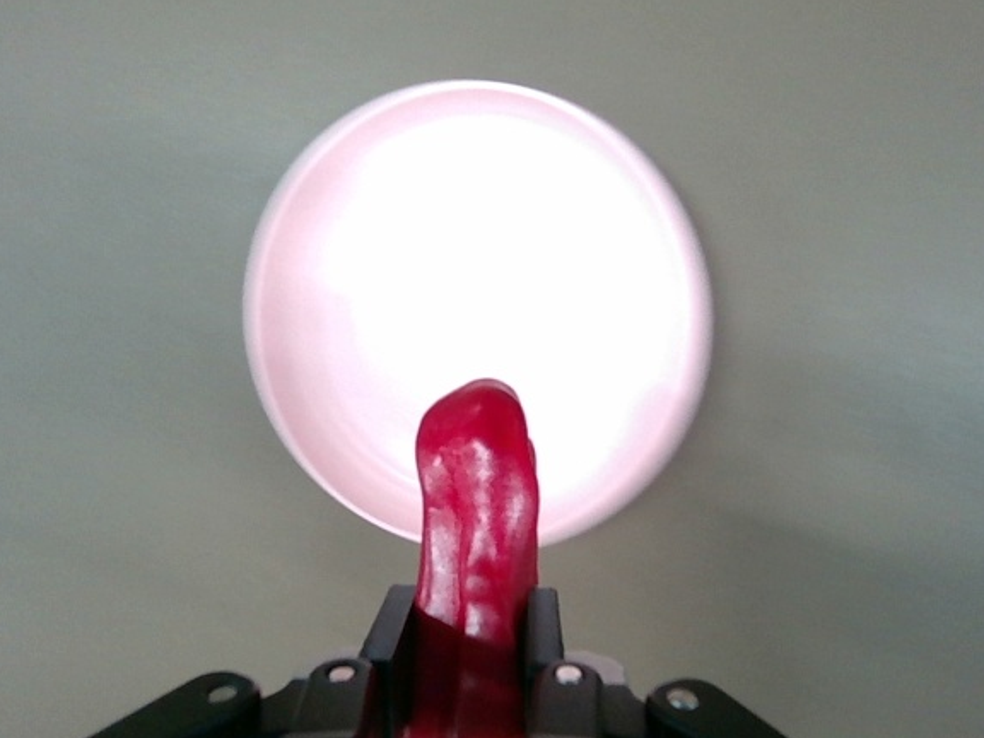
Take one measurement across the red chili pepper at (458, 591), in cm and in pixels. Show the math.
Physical span ≈ 2.3 cm
Edge pixels: (417, 589), (526, 596)
Span in pixels = √((526 − 417)² + (596 − 589)²) = 109 px
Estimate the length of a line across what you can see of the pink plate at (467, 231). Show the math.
Physical span ≈ 20.1 cm
Edge pixels: (244, 305), (709, 317)
Span in pixels = √((709 − 244)² + (317 − 305)²) = 465 px
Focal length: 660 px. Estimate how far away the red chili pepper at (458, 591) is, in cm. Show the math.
Distance = focal length × physical span ÷ span in pixels = 660 × 2.3 ÷ 109 = 13.9 cm
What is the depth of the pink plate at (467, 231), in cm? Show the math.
Distance = focal length × physical span ÷ span in pixels = 660 × 20.1 ÷ 465 = 28.5 cm
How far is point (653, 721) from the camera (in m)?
0.108
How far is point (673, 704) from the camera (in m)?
0.108
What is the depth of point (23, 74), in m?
0.330
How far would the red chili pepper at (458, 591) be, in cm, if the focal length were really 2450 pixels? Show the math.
Distance = focal length × physical span ÷ span in pixels = 2450 × 2.3 ÷ 109 = 51.7 cm
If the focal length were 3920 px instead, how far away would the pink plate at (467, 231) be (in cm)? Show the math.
Distance = focal length × physical span ÷ span in pixels = 3920 × 20.1 ÷ 465 = 169.4 cm
